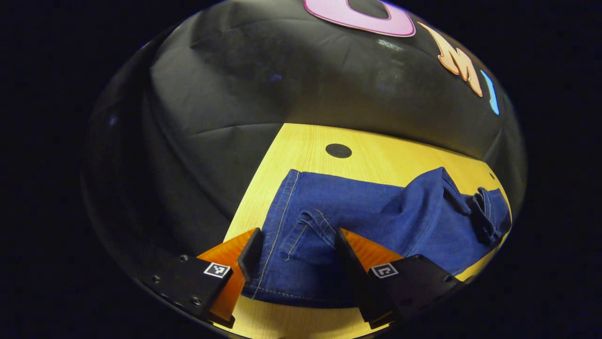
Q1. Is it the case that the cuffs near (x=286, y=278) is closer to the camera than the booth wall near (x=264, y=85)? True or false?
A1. True.

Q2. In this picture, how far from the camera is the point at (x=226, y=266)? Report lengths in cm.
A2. 7.4 centimeters.

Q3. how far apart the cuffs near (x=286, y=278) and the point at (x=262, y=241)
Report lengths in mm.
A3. 52 millimeters or so.

